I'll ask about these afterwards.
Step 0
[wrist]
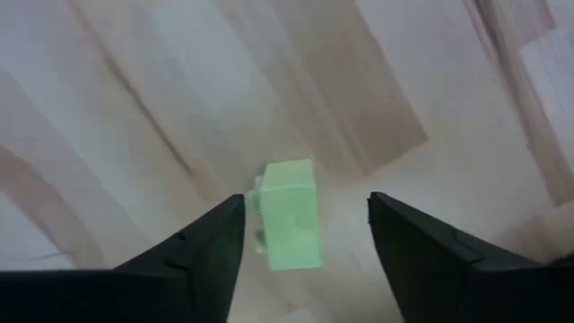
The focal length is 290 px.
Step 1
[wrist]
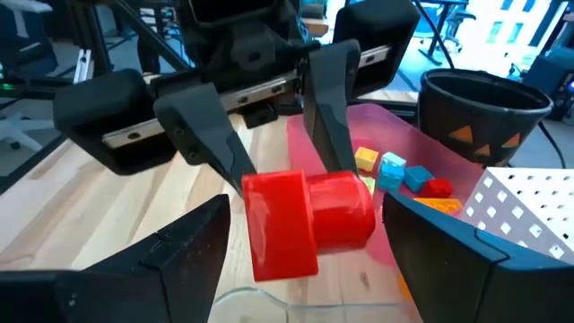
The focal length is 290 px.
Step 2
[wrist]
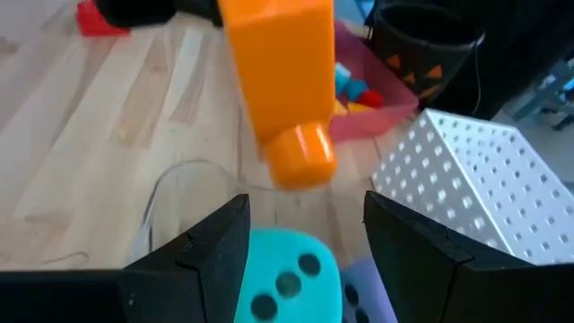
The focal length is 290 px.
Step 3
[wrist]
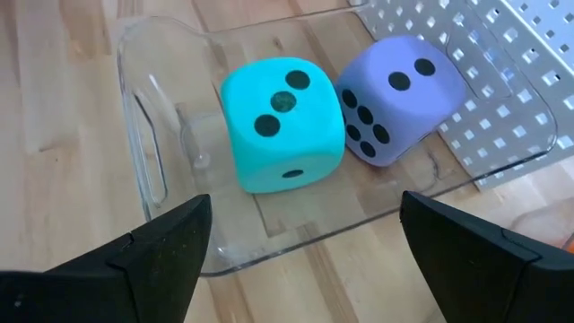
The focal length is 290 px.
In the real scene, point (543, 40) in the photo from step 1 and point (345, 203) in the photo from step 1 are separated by four hundred fifty centimetres, point to point.
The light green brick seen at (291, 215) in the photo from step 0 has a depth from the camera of eleven centimetres.
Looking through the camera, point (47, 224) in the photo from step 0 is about fifteen centimetres away.
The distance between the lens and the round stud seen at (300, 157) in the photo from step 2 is ten centimetres.
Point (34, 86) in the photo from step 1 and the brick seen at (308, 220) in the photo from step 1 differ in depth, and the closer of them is the brick seen at (308, 220) in the photo from step 1.
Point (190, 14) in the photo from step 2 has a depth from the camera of fifty-three centimetres.
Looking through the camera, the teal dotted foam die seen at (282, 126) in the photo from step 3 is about nineteen centimetres away.
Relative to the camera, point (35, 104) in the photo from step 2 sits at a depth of thirty-one centimetres.
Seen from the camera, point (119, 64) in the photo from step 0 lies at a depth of thirteen centimetres.
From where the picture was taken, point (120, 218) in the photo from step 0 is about fifteen centimetres away.
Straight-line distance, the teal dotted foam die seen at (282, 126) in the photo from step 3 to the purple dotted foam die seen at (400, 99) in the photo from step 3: nine centimetres.
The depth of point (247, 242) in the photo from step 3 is twenty-four centimetres.
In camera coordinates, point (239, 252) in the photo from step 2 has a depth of nine centimetres.
